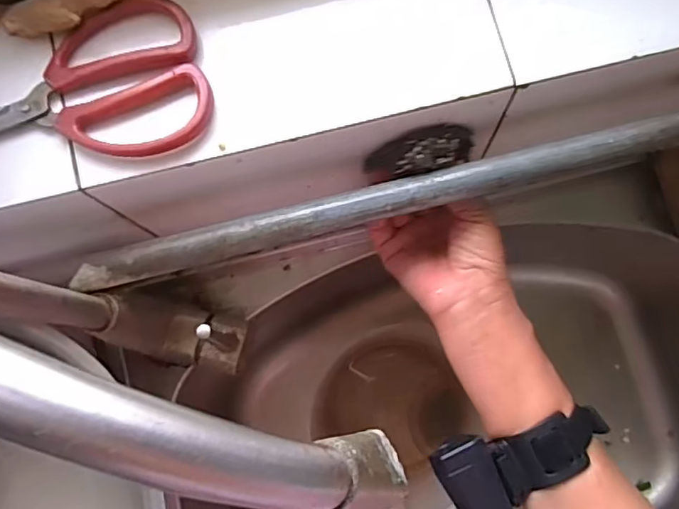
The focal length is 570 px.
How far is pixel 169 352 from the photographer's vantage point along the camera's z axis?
420 millimetres

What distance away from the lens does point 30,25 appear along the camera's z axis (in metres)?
0.335

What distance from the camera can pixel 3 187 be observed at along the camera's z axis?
1.078 feet

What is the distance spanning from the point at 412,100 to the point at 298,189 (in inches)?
4.44

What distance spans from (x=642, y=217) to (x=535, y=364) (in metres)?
0.222

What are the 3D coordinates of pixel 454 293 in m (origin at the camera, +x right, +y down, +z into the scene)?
(0.076, 0.026, 0.359)

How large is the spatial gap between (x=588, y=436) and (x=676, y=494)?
34.4 cm

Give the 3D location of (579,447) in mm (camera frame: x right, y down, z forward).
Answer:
(148, 119, 330)

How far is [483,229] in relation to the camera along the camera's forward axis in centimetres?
36.5

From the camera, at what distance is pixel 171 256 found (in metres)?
0.345

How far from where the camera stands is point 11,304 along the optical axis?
0.831ft

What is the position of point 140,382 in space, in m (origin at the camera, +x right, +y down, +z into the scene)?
(-0.160, 0.107, 0.482)

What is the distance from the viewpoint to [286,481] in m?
0.137

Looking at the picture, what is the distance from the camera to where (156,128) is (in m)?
0.328

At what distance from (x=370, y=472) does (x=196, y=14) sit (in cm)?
30.8

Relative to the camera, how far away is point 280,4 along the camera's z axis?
0.375m

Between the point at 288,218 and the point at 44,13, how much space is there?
169 mm

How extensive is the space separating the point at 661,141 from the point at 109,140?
1.079 ft

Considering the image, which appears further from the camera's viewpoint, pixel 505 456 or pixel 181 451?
pixel 505 456
